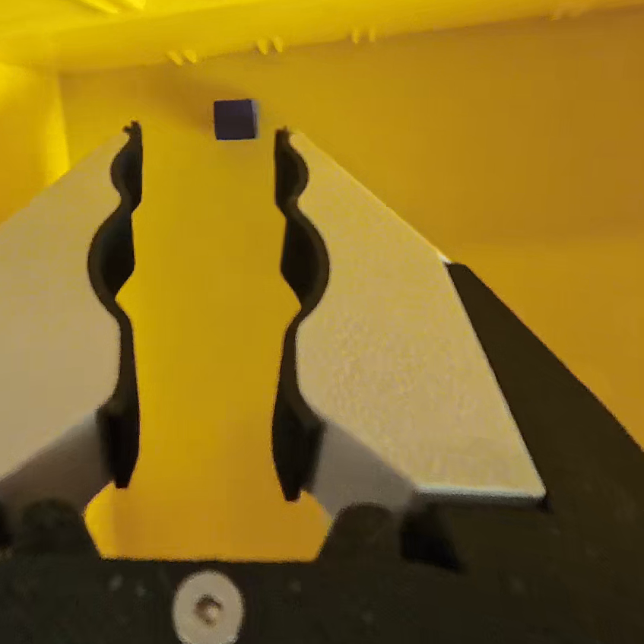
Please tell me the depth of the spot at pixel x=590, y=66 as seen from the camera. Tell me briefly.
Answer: That's 15.2 cm.
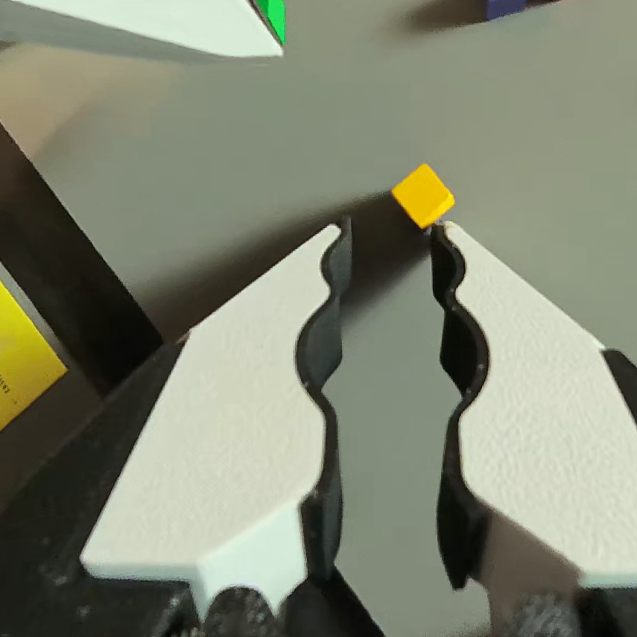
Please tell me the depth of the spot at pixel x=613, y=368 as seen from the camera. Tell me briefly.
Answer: That's 8.5 cm.
